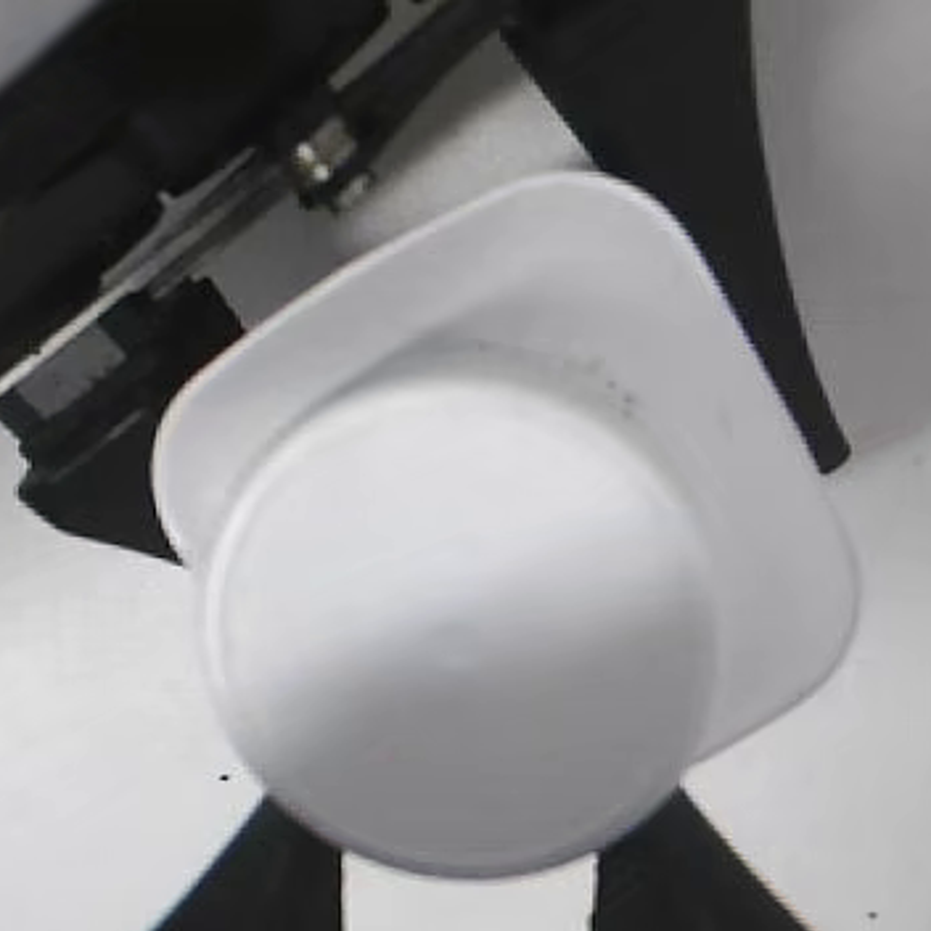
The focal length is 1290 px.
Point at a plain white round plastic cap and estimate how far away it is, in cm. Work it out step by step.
Position in the image: (464, 628)
Opposite edges: (301, 419), (622, 830)
Span in pixels = sqrt((622 - 301)^2 + (830 - 419)^2) = 521 px
Actual span: about 3.9 cm
Distance from the camera = focal length * actual span / span in pixels = 1290 * 3.9 / 521 = 9.7 cm
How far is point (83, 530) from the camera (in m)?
0.151
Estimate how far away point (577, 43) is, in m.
0.136
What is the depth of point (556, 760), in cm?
9.7
